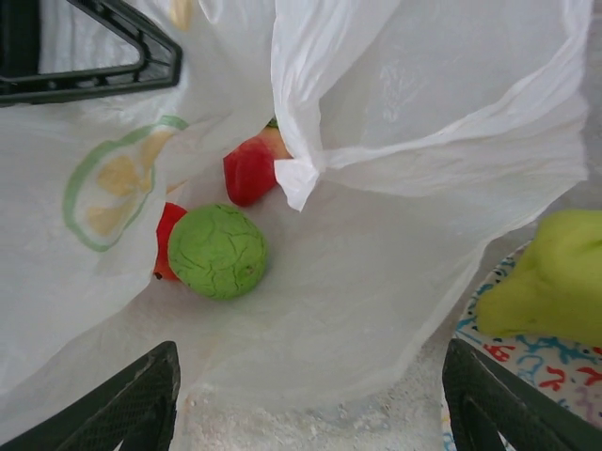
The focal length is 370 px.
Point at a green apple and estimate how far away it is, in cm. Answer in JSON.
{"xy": [218, 252], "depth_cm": 24.4}
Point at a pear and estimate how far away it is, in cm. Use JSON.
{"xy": [555, 272], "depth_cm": 16.7}
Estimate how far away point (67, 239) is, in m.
0.155
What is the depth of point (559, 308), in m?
0.170
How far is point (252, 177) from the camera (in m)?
0.310
